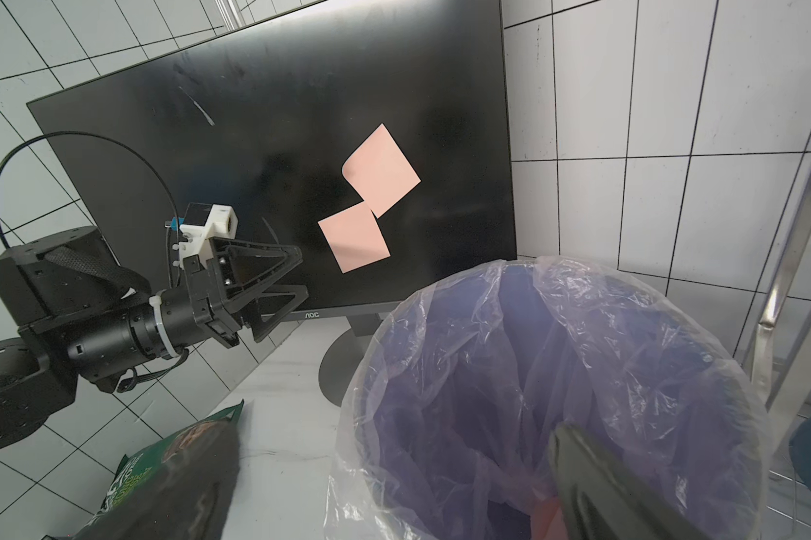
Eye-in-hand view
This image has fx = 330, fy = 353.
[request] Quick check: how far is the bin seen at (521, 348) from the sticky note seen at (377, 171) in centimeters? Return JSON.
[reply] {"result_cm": 25.1}
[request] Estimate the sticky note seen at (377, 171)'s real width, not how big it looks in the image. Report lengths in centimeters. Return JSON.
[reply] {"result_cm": 7.3}
